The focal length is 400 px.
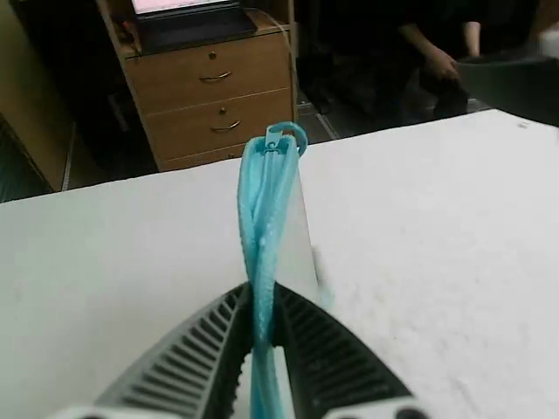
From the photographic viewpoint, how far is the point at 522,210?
43.7 centimetres

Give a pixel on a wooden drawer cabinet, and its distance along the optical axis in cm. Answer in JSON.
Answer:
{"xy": [210, 96], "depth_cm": 123.5}

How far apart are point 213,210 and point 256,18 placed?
91.8 cm

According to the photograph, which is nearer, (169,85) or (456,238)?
(456,238)

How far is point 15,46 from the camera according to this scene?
3.855 feet

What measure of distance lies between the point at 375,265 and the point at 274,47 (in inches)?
37.03

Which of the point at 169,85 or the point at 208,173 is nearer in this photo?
the point at 208,173

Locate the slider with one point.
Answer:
(272,137)

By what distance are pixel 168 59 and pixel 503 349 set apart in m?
1.063

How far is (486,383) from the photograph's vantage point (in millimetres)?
325

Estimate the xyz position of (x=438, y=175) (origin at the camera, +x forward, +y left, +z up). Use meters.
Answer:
(0.474, -0.200, 0.034)

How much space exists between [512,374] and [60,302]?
1.341 ft

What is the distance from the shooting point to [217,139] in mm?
1344

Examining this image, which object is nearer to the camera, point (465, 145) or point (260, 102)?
point (465, 145)

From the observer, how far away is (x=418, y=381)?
0.327 metres

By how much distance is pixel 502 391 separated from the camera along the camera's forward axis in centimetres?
32.1

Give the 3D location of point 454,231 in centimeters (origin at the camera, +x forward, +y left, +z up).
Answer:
(42.2, -19.5, -2.9)

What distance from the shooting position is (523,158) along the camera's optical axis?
488 mm

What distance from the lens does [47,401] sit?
33.0 centimetres
